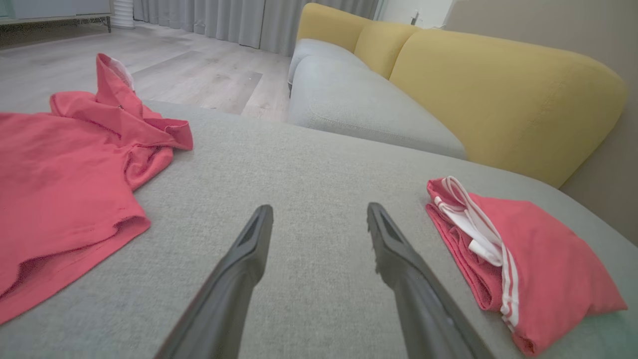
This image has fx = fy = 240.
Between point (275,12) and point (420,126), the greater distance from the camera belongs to point (275,12).
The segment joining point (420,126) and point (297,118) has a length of 390 mm.
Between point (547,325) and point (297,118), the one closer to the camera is point (547,325).
